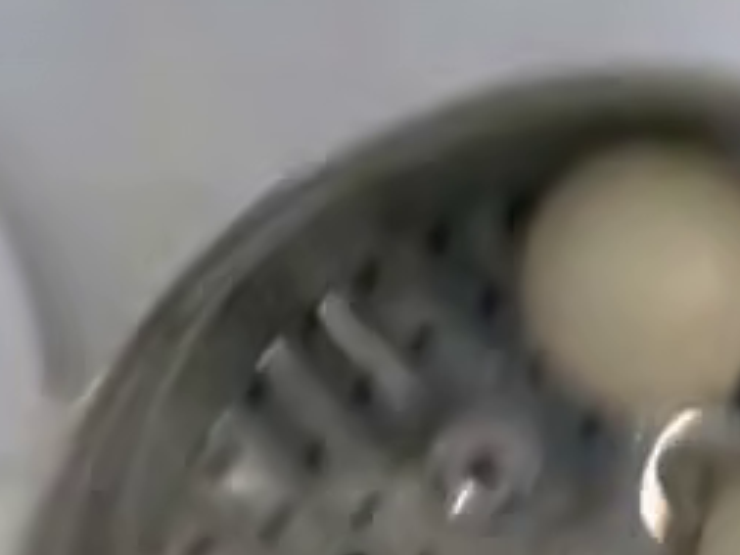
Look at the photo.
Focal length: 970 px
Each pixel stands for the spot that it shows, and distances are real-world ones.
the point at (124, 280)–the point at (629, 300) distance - 254 mm
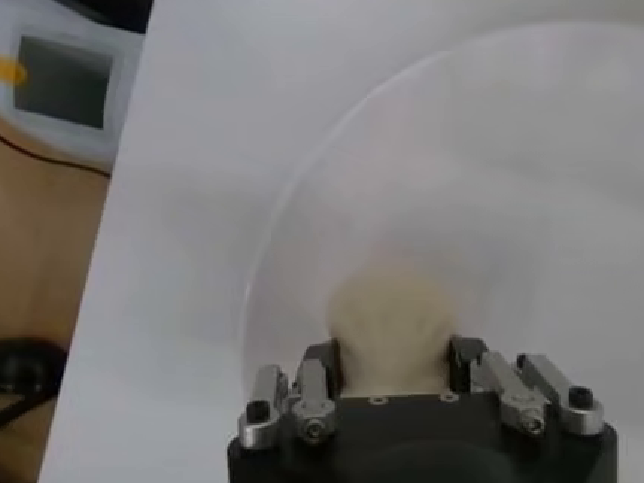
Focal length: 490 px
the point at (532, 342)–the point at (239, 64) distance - 210 mm
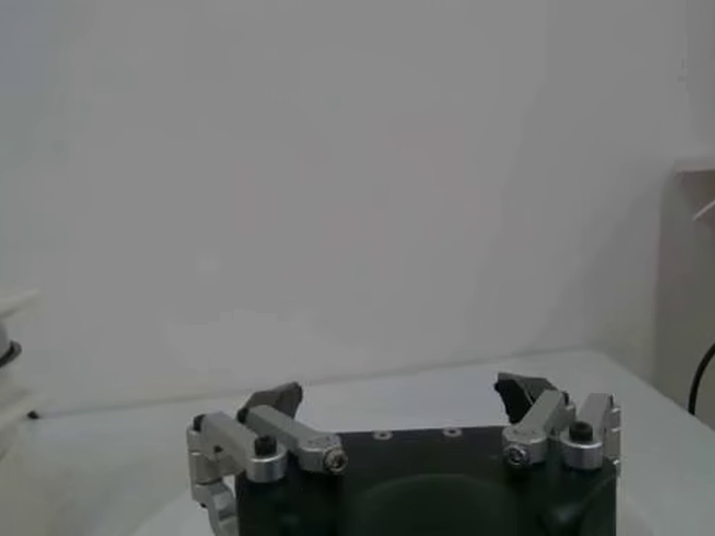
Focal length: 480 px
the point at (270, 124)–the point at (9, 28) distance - 317 mm
